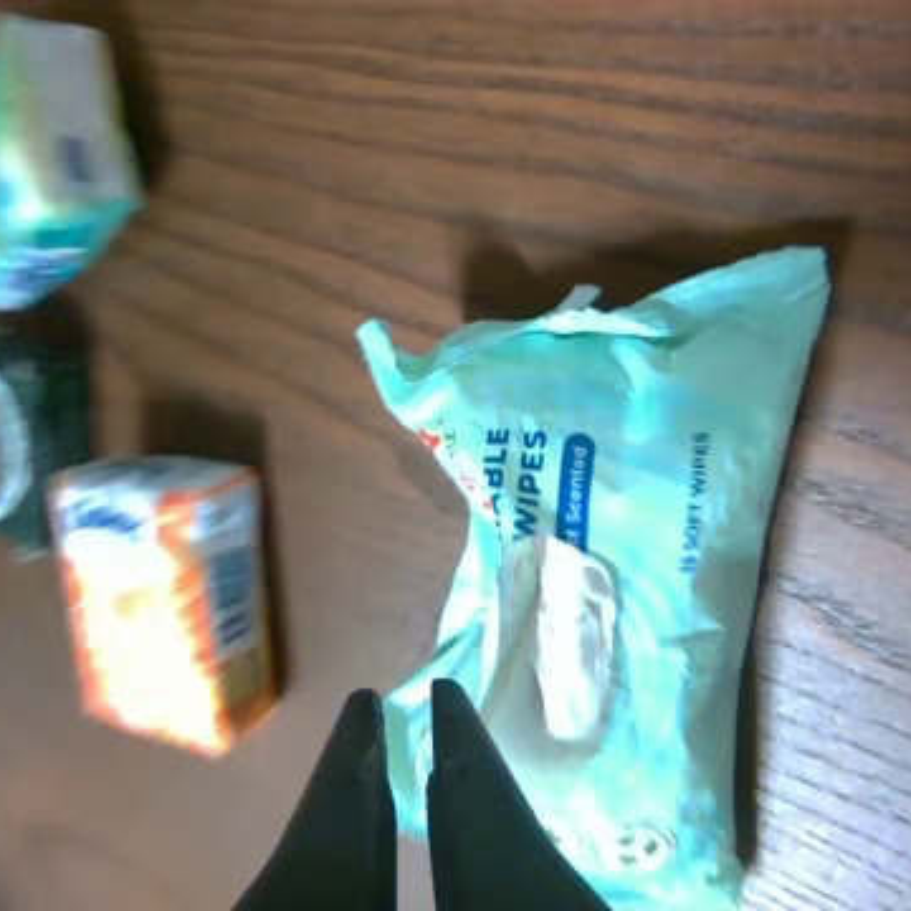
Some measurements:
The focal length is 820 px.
How far forward, along the gripper's axis, is the mint wipes pack @ (x=598, y=418) from the tips of the jaws? Answer: I'd say 4 cm.
Work out how much the end effector should move sideways and vertically to point at the mint wipes pack @ (x=598, y=418). Answer: 3 cm to the right and 2 cm up, roughly.
